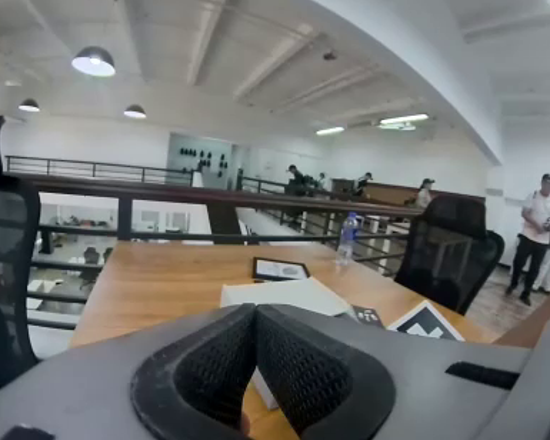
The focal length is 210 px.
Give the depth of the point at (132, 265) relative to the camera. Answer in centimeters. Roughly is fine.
That's 57 centimeters.
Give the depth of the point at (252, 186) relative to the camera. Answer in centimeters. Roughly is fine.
That's 609 centimeters.
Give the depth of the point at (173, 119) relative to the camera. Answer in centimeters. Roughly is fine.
That's 502 centimeters.
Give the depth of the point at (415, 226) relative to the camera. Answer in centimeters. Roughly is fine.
That's 115 centimeters.
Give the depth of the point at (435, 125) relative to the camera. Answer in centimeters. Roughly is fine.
That's 440 centimeters.
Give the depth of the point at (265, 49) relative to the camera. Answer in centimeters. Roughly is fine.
That's 359 centimeters.
